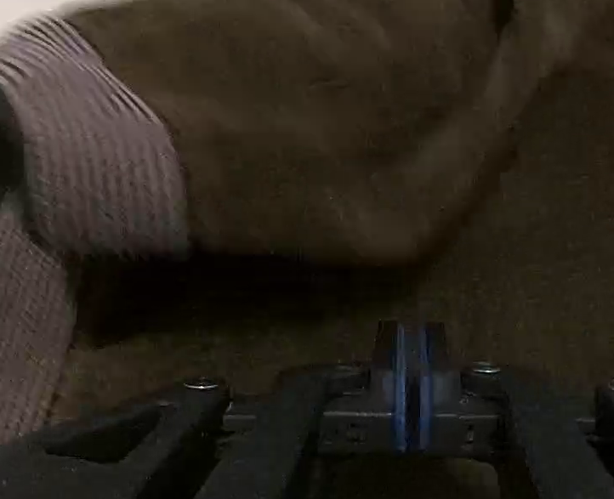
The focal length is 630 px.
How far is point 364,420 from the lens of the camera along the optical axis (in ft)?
0.335

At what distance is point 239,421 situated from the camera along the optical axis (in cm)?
9.5

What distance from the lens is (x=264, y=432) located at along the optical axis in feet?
0.281

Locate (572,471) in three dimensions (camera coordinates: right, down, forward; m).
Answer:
(0.031, 0.028, 0.069)

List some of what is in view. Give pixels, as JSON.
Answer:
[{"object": "grey knit waistband", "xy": [110, 143]}]

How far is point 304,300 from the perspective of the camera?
0.194 meters

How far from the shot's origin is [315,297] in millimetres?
195

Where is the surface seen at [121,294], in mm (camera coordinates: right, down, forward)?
(-56, 14, 186)

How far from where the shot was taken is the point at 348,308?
0.640 ft

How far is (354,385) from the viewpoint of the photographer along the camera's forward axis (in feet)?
0.360

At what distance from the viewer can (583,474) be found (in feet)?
0.222
